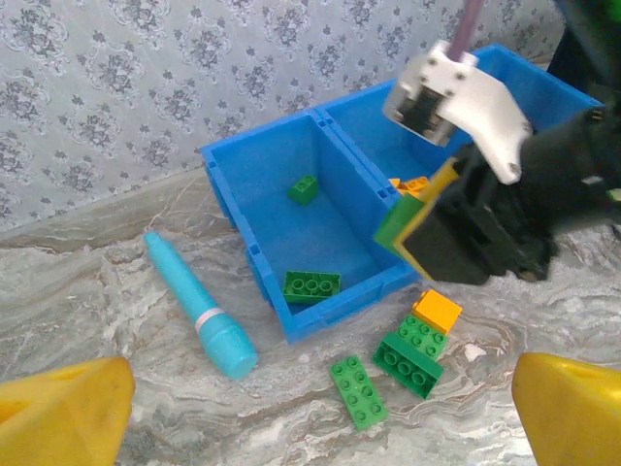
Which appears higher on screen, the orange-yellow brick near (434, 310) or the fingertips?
the orange-yellow brick near (434, 310)
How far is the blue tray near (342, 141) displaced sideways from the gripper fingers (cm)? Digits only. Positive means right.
2.6
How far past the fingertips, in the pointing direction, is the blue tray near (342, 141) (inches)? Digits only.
15.0
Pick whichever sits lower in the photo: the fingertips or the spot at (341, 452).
the spot at (341, 452)
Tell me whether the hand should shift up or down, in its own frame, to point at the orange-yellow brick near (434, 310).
down
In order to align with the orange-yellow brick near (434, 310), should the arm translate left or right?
right
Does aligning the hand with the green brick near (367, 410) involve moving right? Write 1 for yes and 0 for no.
1
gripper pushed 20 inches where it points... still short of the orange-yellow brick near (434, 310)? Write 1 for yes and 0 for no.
0
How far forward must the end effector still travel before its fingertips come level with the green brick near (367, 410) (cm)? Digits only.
18.2
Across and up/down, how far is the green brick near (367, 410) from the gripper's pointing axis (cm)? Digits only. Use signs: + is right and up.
[4.5, -23.2]
